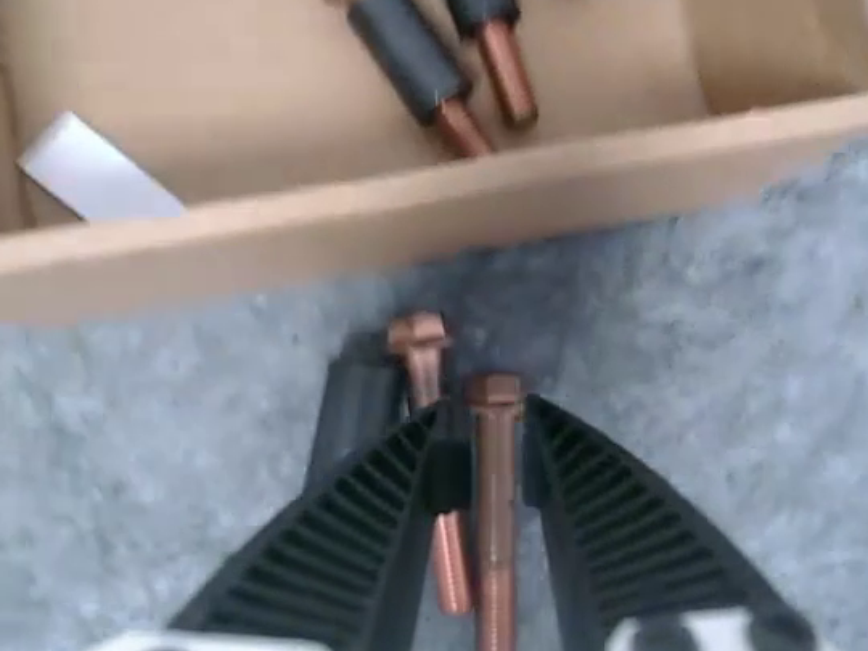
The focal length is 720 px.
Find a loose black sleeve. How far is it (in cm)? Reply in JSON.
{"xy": [356, 399], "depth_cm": 16.9}
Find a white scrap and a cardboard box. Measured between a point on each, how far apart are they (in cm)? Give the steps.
White scrap: pixel (97, 174), depth ≈ 18.1 cm
Cardboard box: pixel (484, 204), depth ≈ 13.8 cm
Offset across the image ≈ 9.8 cm
Depth offset = 18.1 - 13.8 = 4.3 cm
Straight-line distance = √(offset across the image² + depth offset²) = √(9.8² + 4.3²) = 10.7 cm
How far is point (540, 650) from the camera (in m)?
0.183
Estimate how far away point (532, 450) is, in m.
0.113
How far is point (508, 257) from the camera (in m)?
0.194
